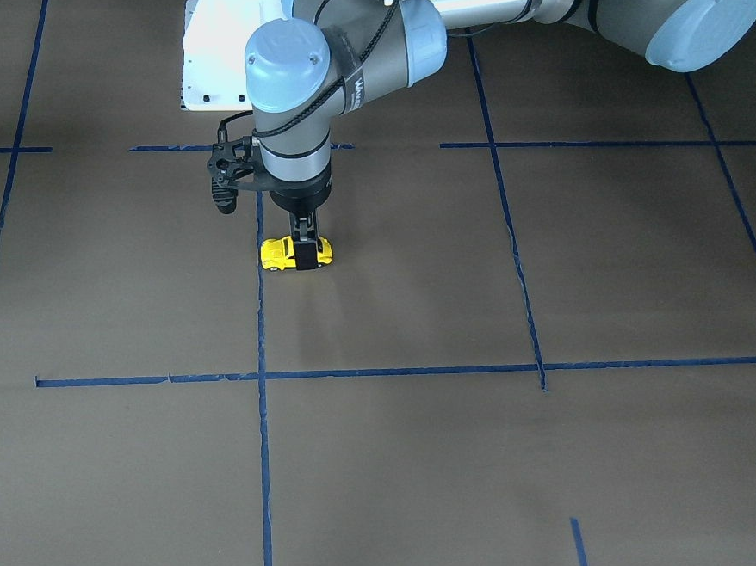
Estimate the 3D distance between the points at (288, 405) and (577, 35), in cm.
90.5
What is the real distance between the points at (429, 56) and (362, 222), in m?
0.399
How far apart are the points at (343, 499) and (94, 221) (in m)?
0.559
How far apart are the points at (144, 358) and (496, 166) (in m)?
0.654
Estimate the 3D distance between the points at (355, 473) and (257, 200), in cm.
45.0
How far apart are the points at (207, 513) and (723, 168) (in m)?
1.014
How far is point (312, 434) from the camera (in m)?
0.804
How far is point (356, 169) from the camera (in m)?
0.983
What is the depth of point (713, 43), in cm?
66.6
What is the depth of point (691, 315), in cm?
90.6
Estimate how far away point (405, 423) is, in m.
0.814
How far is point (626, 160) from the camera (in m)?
1.016
